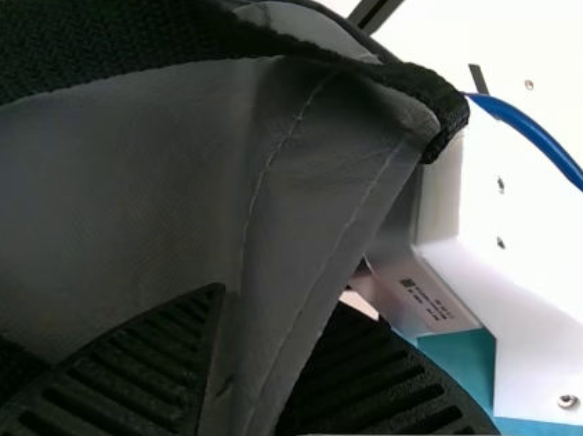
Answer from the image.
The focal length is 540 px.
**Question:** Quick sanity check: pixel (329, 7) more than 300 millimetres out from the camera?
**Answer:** yes

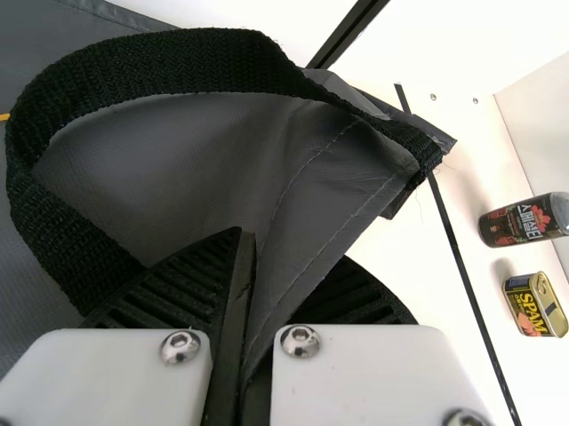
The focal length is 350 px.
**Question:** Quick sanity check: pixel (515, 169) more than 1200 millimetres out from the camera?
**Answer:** no

